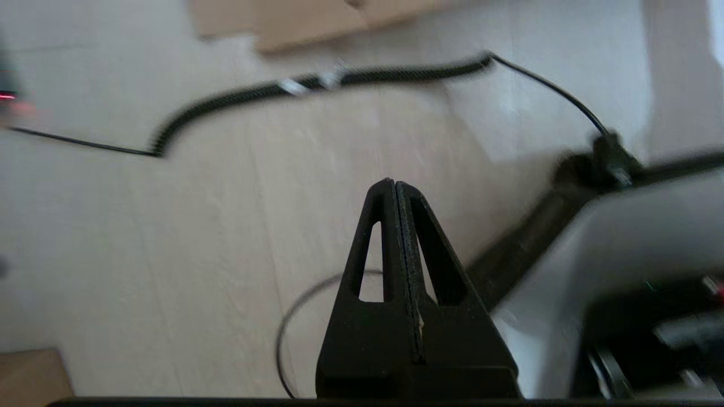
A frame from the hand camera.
> Between pixel 192,111 and pixel 652,280, which is nearer the lens? Reply in plain English.
Comparing how far pixel 652,280 and pixel 192,111 are from the camera, the nearer is pixel 652,280.
> depth from camera for pixel 679,303
Reply in plain English.
The depth of pixel 679,303 is 14.1 in.
> Using depth, how far is pixel 679,303 from pixel 328,267? Reply in plain English.
Straight-line distance, pixel 679,303 to pixel 328,267: 18.4 in.
> Give the depth of pixel 522,92 relative to the camera. Reply in plain English.
The camera depth at pixel 522,92 is 22.3 in.
> How much distance lies between pixel 192,111 and pixel 652,280, point to point? Reply in plain English.
Measured point to point, pixel 192,111 and pixel 652,280 are 25.1 in apart.
